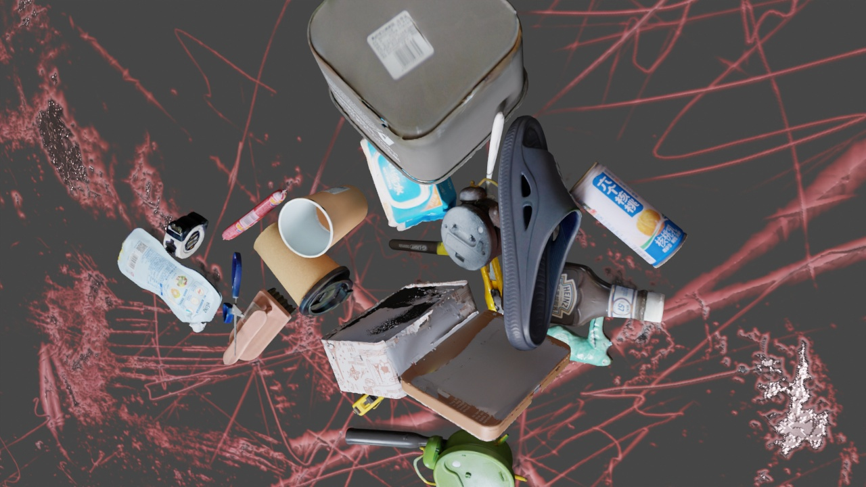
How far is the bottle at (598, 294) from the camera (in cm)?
77.7
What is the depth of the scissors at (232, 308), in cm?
95.8
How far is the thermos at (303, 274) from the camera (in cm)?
90.2
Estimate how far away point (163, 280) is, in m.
1.019
